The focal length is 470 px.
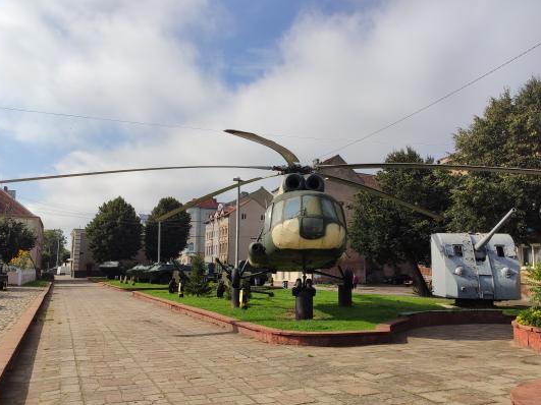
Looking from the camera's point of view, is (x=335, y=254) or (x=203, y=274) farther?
(x=203, y=274)

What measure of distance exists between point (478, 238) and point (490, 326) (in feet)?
13.4

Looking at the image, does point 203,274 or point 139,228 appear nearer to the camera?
point 203,274

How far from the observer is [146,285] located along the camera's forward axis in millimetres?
33689

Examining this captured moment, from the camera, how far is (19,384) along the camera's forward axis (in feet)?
19.8

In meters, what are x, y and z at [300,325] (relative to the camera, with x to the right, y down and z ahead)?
(0.62, 2.59, 9.77)

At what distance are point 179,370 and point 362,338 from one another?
149 inches

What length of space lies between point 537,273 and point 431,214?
3.56 m

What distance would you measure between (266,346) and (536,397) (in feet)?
16.7

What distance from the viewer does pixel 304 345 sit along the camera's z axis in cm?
870

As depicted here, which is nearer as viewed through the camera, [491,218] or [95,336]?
[95,336]

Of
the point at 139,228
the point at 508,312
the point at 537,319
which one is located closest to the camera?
the point at 537,319

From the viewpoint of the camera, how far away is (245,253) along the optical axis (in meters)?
60.7

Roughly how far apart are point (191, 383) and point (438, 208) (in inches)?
936

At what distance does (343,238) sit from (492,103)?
15.3 metres

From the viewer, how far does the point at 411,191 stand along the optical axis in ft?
87.6

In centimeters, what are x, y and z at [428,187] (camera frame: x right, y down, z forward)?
(918, -85, 2692)

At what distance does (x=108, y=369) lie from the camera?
22.1 ft

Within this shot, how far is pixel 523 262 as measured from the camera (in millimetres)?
25601

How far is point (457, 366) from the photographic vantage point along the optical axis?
22.3 ft

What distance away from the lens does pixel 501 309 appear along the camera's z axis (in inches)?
539

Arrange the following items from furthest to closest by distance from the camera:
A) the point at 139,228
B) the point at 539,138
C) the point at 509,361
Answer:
the point at 139,228 > the point at 539,138 > the point at 509,361

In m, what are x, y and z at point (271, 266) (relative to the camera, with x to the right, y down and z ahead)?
(0.03, 1.63, 11.87)
